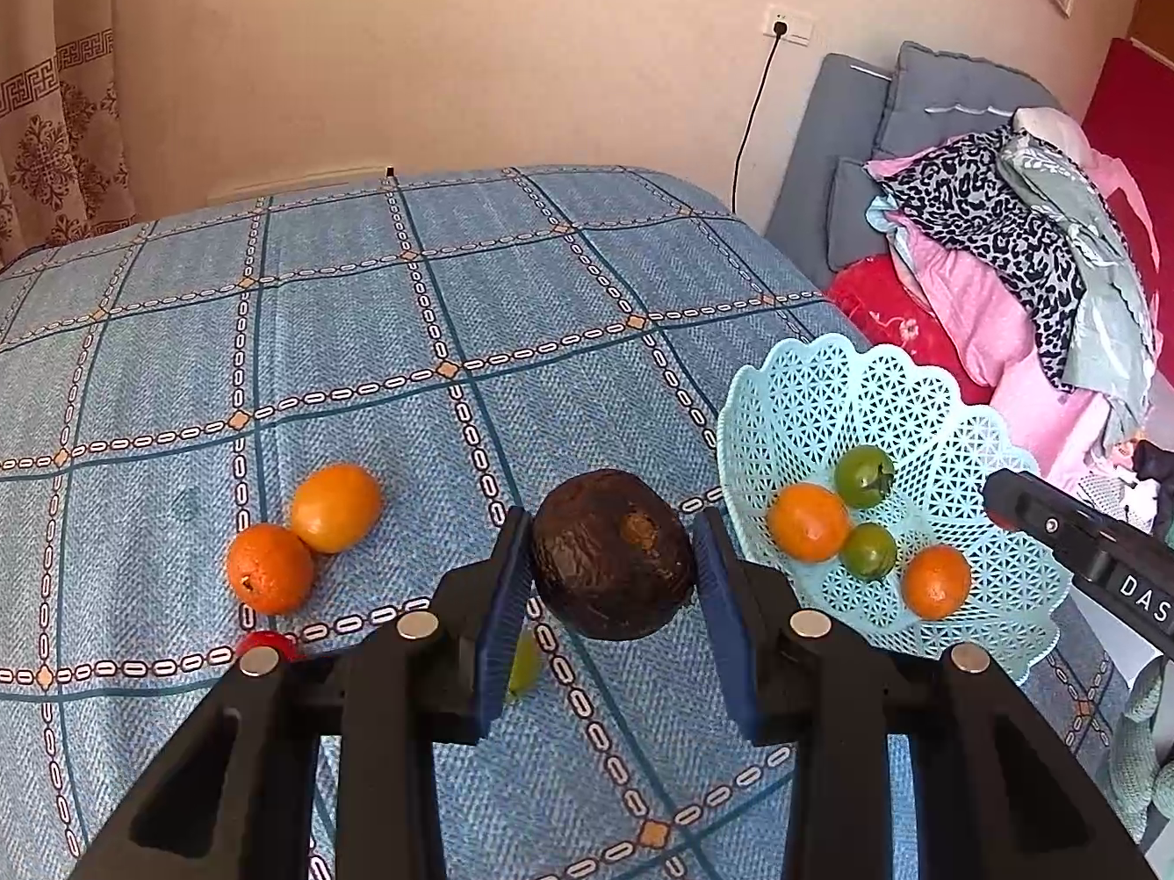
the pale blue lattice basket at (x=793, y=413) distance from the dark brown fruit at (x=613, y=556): 0.215 metres
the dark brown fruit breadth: 0.037 metres
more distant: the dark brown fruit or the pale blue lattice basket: The pale blue lattice basket
